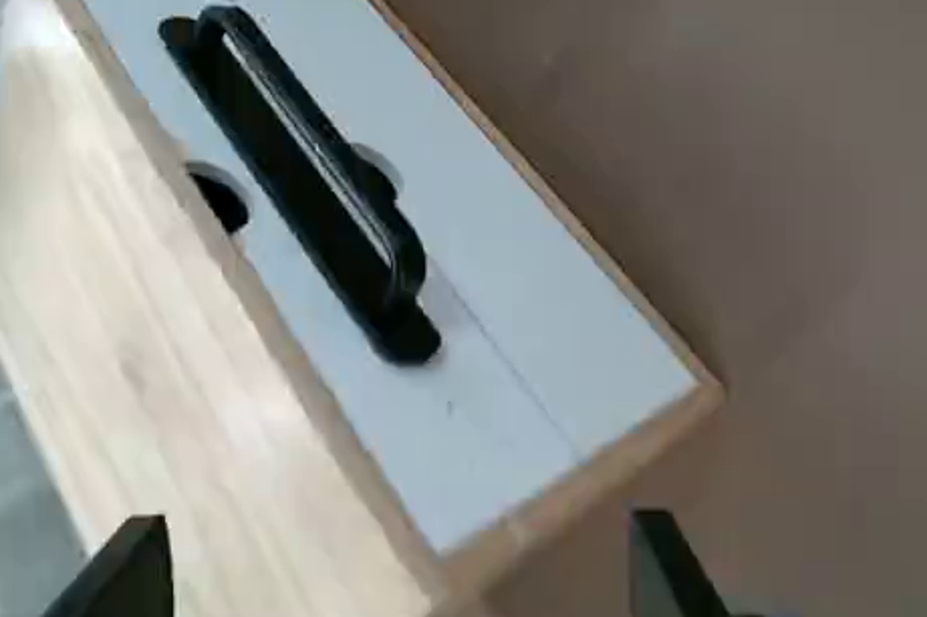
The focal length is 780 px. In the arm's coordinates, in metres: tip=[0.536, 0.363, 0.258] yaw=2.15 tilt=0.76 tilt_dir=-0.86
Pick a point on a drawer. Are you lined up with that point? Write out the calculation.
Drawer: at (347, 490)
Going straight down, the gripper lands at: (830, 277)
Gap right in the image ≈ -0.075 m
Gap up in the image ≈ -0.042 m
Image right, in the arm's axes = (cos(yaw), sin(yaw)) = (cos(2.15), sin(2.15)) = (-0.547, 0.837)
Image up, in the arm's axes = (-sin(yaw), cos(yaw)) = (-0.837, -0.547)
Move = gap right × image right + gap up × image up = -0.075 × (-0.547, 0.837) + (-0.042) × (-0.837, -0.547) = (0.076, -0.040) m
Goal = tip + move = (0.536, 0.363) + (0.076, -0.040) = (0.612, 0.323) m
Length of the move = √(0.076² + (-0.040)²) = 0.086 m
Lined up (within 0.02 m)? 0.086 ≥ 0.02, so no
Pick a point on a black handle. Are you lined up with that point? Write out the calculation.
Black handle: at (333, 198)
Going straight down, the gripper lands at: (830, 277)
Gap right in the image ≈ -0.136 m
Gap up in the image ≈ 0.040 m
Image right, in the arm's axes = (cos(yaw), sin(yaw)) = (cos(2.15), sin(2.15)) = (-0.547, 0.837)
Image up, in the arm's axes = (-sin(yaw), cos(yaw)) = (-0.837, -0.547)
Move = gap right × image right + gap up × image up = -0.136 × (-0.547, 0.837) + 0.040 × (-0.837, -0.547) = (0.041, -0.136) m
Goal = tip + move = (0.536, 0.363) + (0.041, -0.136) = (0.577, 0.227) m
Length of the move = √(0.041² + (-0.136)²) = 0.142 m
Lined up (within 0.02 m)? 0.142 ≥ 0.02, so no
